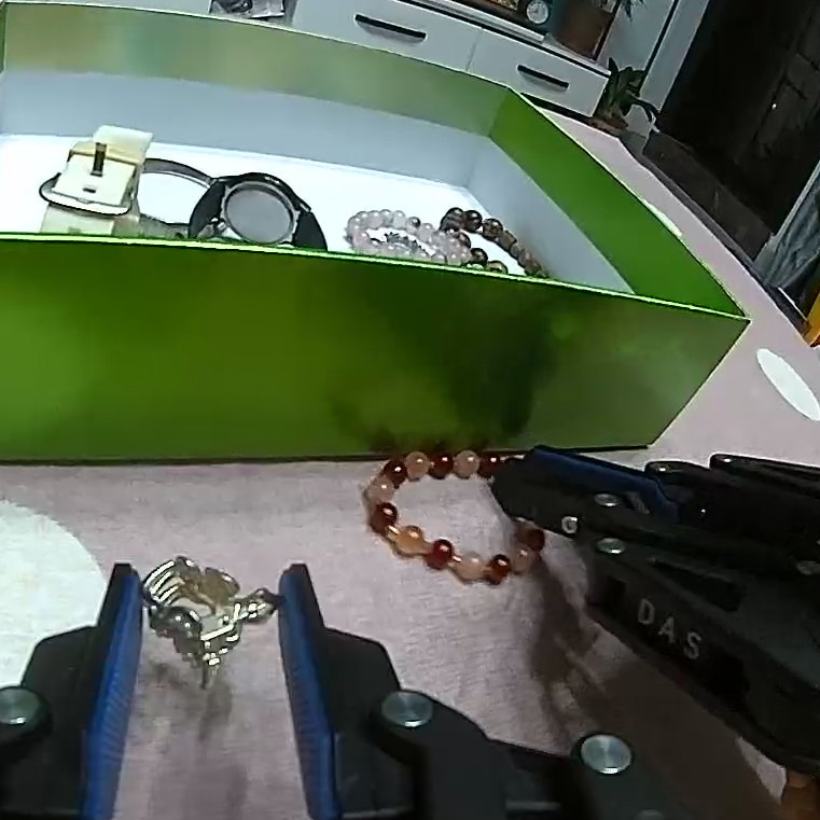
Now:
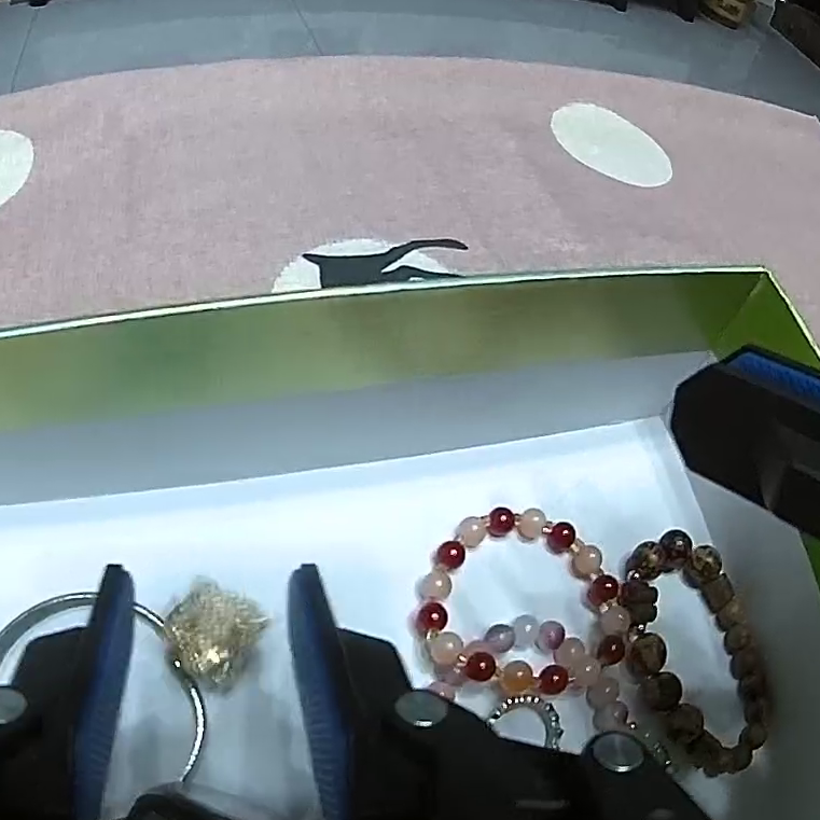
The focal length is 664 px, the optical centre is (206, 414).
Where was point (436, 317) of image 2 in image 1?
[345, 60]
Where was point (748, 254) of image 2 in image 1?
hidden
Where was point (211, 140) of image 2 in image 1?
hidden
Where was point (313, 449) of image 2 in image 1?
[279, 134]
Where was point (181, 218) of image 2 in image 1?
hidden
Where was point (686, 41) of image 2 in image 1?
hidden
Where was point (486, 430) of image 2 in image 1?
[365, 153]
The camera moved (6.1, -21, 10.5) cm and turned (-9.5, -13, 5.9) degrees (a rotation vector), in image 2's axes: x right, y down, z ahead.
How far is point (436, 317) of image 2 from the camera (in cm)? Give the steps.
In image 1: (345, 60)
Lens distortion: too large to triangulate
Depth by eye ≈ 13.3 cm
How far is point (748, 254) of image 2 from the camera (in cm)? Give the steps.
In image 1: hidden, so can't triangulate
Depth by eye ≈ 23.1 cm
